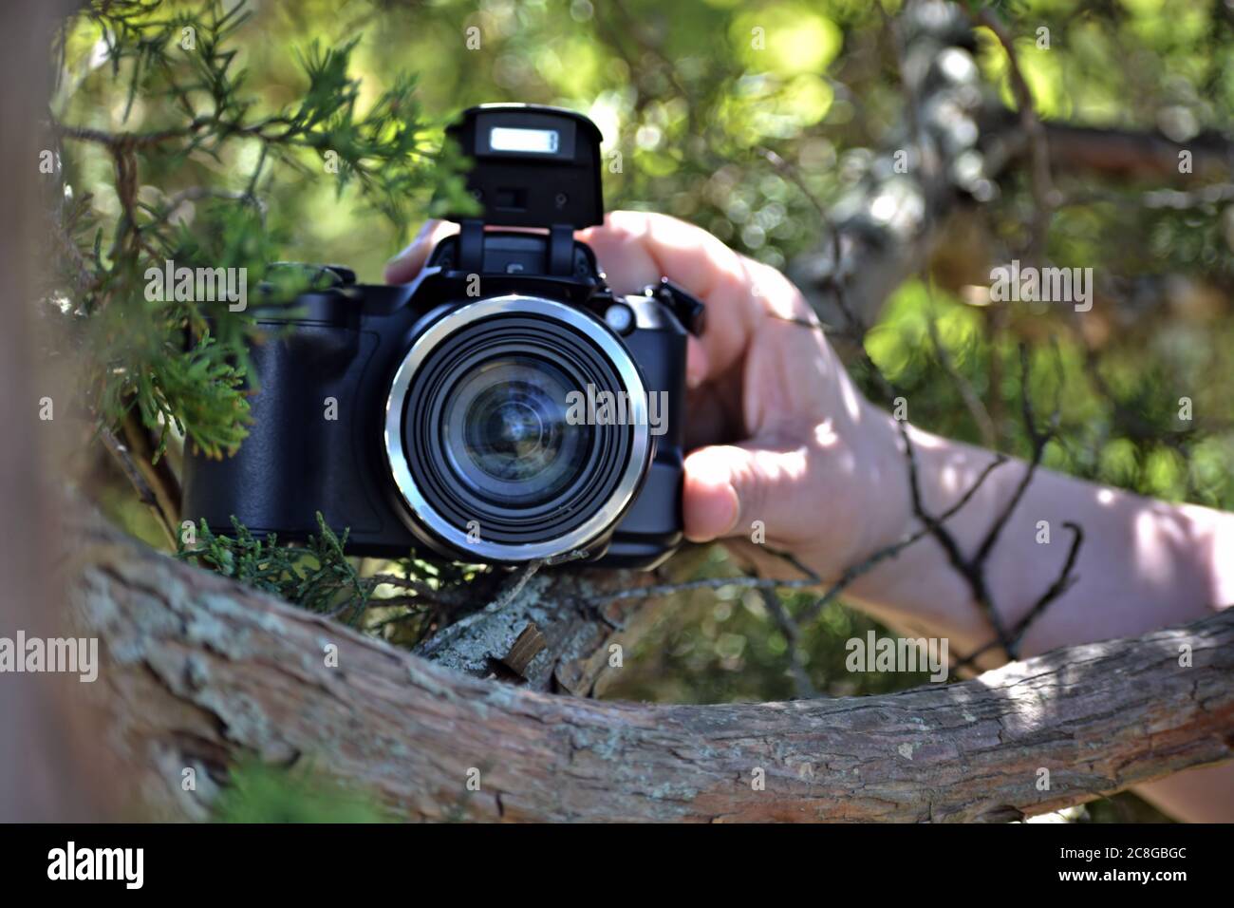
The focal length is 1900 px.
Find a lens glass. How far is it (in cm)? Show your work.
Location: (514, 431)
Edges: (485, 362), (543, 501)
Apparent size = √((543 − 485)² + (501 − 362)²) = 151 px
Actual size ≈ 3.5 cm
Depth = focal length × actual size / apparent size = 1900 × 3.5 / 151 = 44.0 cm
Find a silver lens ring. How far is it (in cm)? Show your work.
Location: (398, 430)
Edges: (405, 517), (622, 346)
Apparent size = √((622 − 405)² + (517 − 346)²) = 276 px
Actual size ≈ 6.3 cm
Depth = focal length × actual size / apparent size = 1900 × 6.3 / 276 = 43.4 cm
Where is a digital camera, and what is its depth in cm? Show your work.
Location: (476, 383)
Edges: (216, 528), (667, 283)
Apparent size = √((667 − 216)² + (528 − 283)²) = 513 px
Actual size ≈ 12.2 cm
Depth = focal length × actual size / apparent size = 1900 × 12.2 / 513 = 45.2 cm
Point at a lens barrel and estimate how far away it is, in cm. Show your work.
Location: (514, 431)
Edges: (489, 559), (538, 298)
Apparent size = √((538 − 489)² + (559 − 298)²) = 266 px
Actual size ≈ 6.2 cm
Depth = focal length × actual size / apparent size = 1900 × 6.2 / 266 = 44.3 cm
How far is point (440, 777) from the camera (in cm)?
34.4
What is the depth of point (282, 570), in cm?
42.6
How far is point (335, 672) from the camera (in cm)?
33.7
